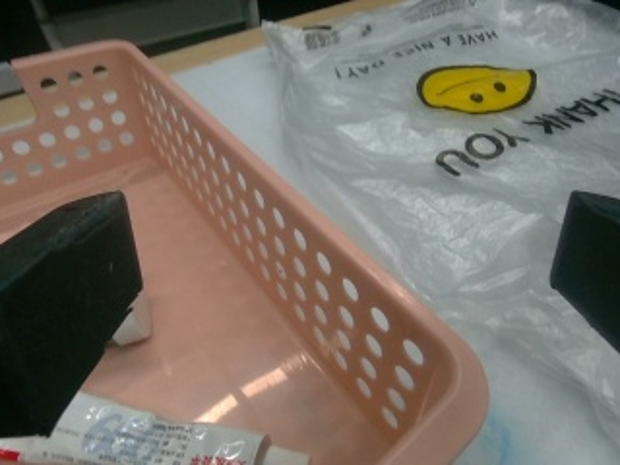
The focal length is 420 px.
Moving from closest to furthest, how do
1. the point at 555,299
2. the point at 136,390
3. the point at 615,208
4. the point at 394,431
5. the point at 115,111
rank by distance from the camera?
the point at 615,208 < the point at 394,431 < the point at 136,390 < the point at 555,299 < the point at 115,111

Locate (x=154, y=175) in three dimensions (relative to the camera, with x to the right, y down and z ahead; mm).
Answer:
(-110, -41, 302)

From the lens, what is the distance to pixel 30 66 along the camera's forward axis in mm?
248

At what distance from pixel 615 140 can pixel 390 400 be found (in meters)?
0.305

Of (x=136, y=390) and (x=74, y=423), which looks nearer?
(x=74, y=423)

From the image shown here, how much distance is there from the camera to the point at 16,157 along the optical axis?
0.876 ft

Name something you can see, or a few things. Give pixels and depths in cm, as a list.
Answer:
- tube [155, 442]: 16.1 cm

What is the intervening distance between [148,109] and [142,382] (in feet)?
0.556

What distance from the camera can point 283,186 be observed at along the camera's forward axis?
16.3 centimetres

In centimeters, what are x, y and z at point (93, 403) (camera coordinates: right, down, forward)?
(-8.9, 7.1, 17.6)

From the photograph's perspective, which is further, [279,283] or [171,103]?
[171,103]

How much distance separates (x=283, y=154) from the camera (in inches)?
12.60

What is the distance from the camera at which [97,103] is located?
0.908 ft

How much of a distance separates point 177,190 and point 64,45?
153.8 centimetres

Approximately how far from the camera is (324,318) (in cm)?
17.2

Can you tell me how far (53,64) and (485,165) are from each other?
289 millimetres

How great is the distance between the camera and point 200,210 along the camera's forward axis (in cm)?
26.5

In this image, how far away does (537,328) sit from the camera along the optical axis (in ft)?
0.685
